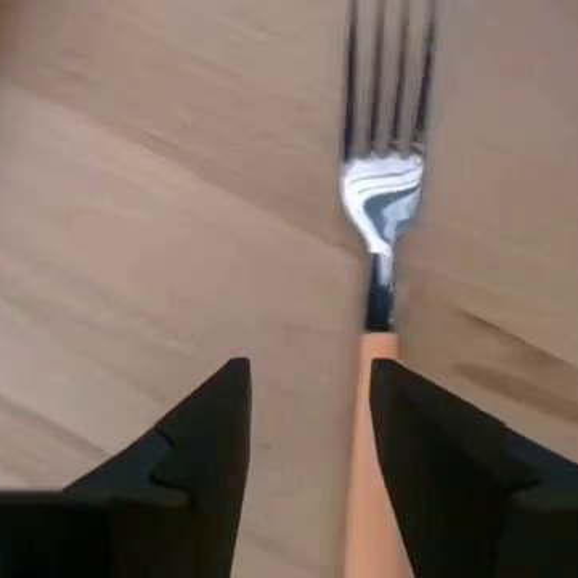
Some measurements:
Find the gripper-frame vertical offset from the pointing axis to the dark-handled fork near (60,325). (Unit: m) Not found
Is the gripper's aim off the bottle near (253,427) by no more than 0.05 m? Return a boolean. Not found
